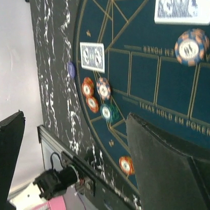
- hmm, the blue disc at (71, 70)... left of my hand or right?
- Left
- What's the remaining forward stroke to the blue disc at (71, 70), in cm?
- Approx. 32.6 cm
